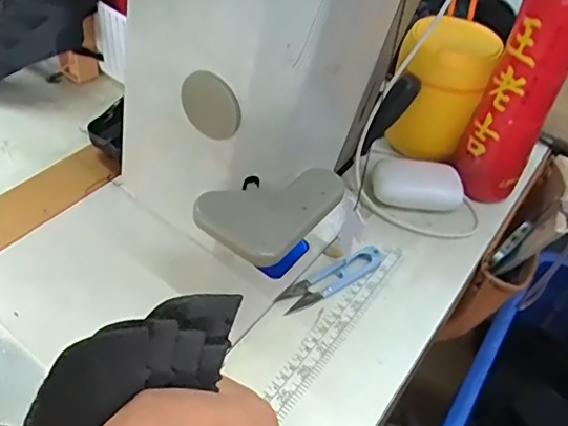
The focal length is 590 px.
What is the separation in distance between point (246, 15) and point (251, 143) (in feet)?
0.301

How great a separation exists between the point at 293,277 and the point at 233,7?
0.222 m

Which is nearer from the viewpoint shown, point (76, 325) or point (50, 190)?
point (76, 325)

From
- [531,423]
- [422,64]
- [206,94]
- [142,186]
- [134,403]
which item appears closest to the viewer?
[134,403]

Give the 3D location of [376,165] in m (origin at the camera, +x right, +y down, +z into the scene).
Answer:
(0.087, -0.045, 0.557)

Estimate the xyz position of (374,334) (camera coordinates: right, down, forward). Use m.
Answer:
(0.068, 0.091, 0.444)

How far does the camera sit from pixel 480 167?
1.830 feet

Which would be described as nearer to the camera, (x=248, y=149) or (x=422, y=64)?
(x=248, y=149)

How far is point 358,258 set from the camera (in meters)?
0.495

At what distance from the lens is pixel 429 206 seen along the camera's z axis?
542 mm

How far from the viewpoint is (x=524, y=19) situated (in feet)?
1.525

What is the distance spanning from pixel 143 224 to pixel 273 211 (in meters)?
0.132

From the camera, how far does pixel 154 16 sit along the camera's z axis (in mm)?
363

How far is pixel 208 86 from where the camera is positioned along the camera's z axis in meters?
0.370

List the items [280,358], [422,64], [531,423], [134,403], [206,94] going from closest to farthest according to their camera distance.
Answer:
[134,403]
[206,94]
[280,358]
[422,64]
[531,423]

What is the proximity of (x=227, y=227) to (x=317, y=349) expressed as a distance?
12.1 cm

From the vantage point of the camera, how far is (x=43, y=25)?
22.10 inches

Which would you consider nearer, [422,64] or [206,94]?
[206,94]

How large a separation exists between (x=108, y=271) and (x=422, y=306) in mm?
242

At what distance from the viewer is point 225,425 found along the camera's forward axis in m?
0.198

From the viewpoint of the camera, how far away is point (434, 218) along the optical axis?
1.762 ft

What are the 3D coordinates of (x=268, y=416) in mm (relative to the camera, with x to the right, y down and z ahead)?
(-6, 74, 214)

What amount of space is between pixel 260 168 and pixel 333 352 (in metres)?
0.143
